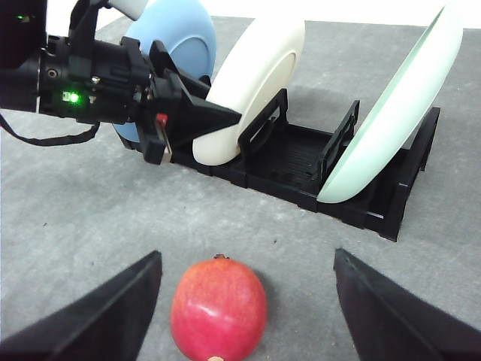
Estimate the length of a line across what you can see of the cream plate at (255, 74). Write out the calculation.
Real size ≈ 16.8 cm
Edges: (195, 159), (293, 18)
Size in the image = √((293 − 195)² + (159 − 18)²) = 172 px
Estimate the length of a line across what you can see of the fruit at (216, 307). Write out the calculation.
Real size ≈ 7.4 cm
Edges: (171, 307), (267, 307)
Size in the image = 267 − 171 = 96 px
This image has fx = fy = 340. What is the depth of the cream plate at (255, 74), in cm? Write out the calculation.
Distance from the camera = focal length × real size ÷ size in the image = 340 × 16.8 ÷ 172 = 33.2 cm
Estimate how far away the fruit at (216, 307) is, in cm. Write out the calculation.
Distance from the camera = focal length × real size ÷ size in the image = 340 × 7.4 ÷ 96 = 26.2 cm
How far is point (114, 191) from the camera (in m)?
0.453
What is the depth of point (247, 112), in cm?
33.3
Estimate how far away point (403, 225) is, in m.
0.344
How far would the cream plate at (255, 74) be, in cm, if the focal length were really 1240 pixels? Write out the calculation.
Distance from the camera = focal length × real size ÷ size in the image = 1240 × 16.8 ÷ 172 = 121.1 cm
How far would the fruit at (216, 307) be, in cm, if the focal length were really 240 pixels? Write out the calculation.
Distance from the camera = focal length × real size ÷ size in the image = 240 × 7.4 ÷ 96 = 18.5 cm
